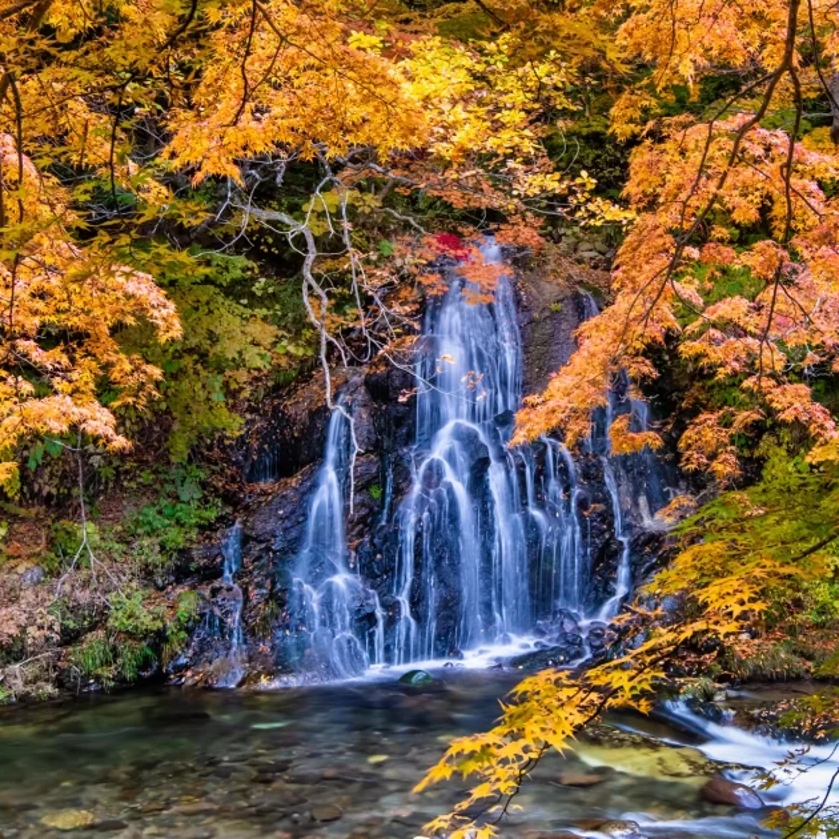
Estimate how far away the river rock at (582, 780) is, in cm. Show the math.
Edge pixels: (557, 779), (602, 780)
Real size ≈ 32.9 cm
Size in the image = sqrt((602 - 557)^2 + (780 - 779)^2) = 45 px
Focal length ≈ 860 px
Depth = focal length * real size / size in the image = 860 * 32.9 / 45 = 628.8 cm
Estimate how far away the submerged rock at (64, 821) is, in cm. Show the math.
Edge pixels: (40, 822), (95, 815)
Real size ≈ 36.2 cm
Size in the image = sqrt((95 - 40)^2 + (822 - 815)^2) = 55 px
Depth = focal length * real size / size in the image = 860 * 36.2 / 55 = 566.0 cm
